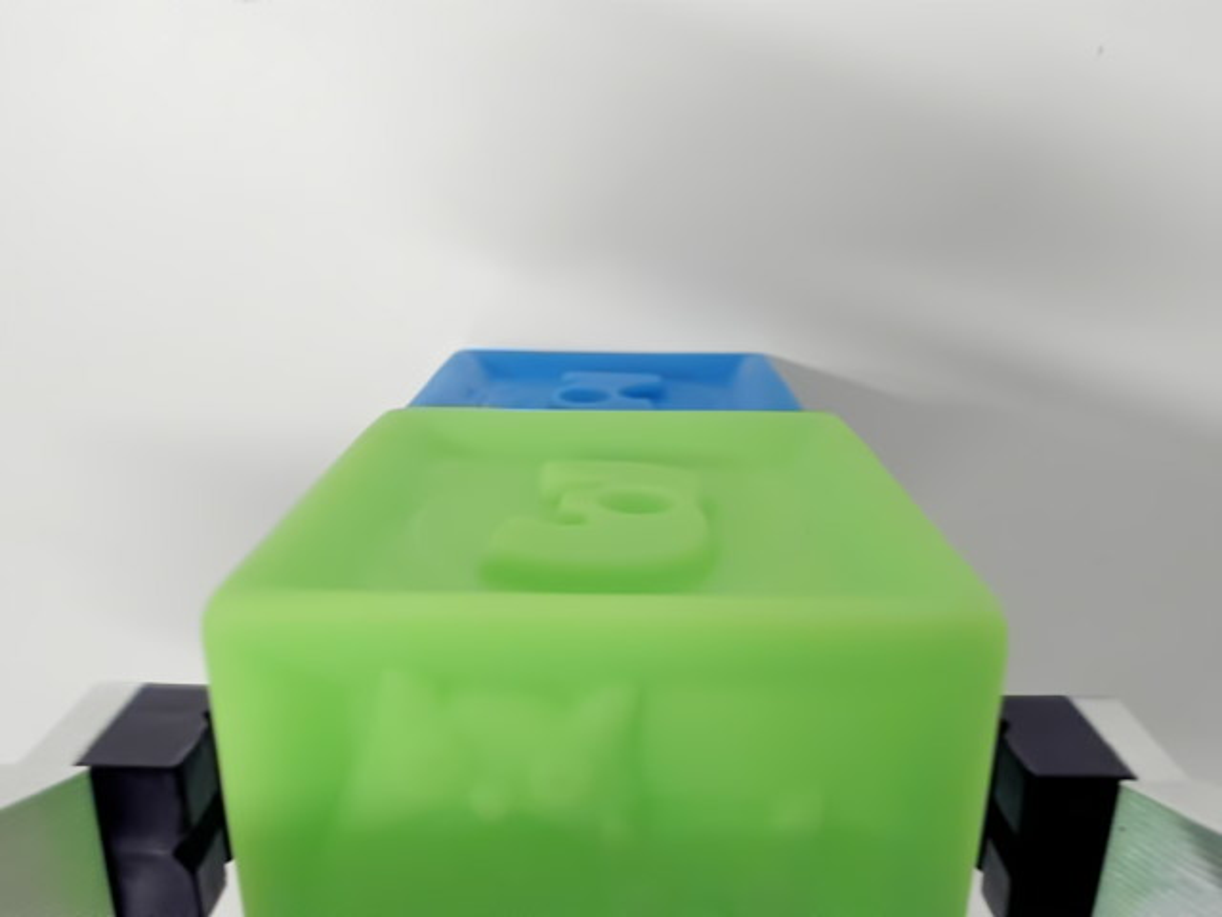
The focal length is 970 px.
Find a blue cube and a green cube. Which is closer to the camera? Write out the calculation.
Blue cube: at (545, 381), depth ≈ 14.9 cm
Green cube: at (554, 663), depth ≈ 6.7 cm
Compare the depths: 6.7 < 14.9
Answer: green cube
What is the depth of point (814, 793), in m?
0.070
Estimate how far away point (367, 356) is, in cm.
16.3
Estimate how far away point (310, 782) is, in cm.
6.9
